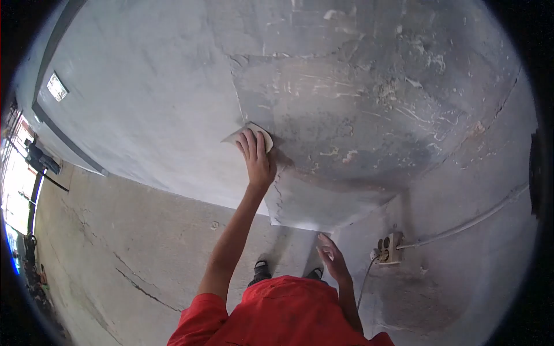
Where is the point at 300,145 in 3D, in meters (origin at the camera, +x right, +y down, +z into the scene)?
(0.065, -0.067, 0.402)

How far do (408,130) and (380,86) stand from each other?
4.93 inches

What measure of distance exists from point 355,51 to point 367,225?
0.78m

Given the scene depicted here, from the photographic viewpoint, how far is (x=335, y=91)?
0.809 ft

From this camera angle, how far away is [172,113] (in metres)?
0.48

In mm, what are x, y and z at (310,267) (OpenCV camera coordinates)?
(305, 754, 1277)

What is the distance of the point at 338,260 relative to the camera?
0.44 meters

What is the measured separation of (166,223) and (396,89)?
6.217 feet

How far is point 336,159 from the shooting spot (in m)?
0.42

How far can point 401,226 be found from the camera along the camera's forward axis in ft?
1.51

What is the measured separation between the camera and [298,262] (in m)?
1.29

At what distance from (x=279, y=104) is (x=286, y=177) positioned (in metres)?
0.31

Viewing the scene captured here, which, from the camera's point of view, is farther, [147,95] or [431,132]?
[147,95]

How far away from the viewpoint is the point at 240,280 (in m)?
1.24

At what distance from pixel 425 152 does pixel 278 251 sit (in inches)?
50.63

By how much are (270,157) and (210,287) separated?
331 mm

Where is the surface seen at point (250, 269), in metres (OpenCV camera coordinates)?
(-0.179, 0.781, 1.291)

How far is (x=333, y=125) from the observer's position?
1.049 feet

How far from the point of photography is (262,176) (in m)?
0.44
